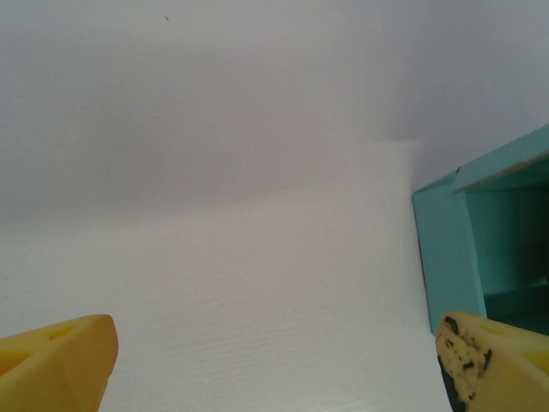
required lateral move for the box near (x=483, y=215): Right
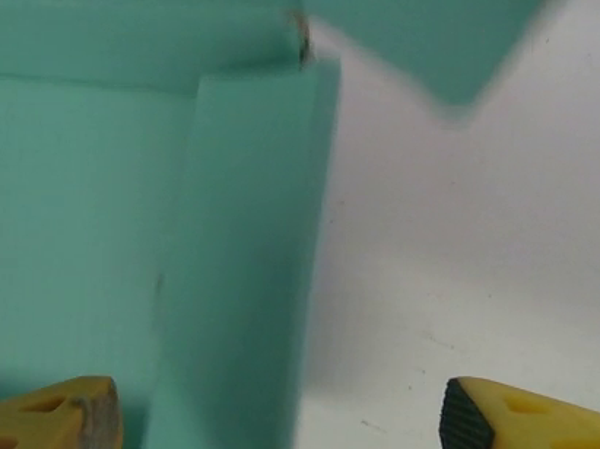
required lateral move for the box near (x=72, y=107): Left
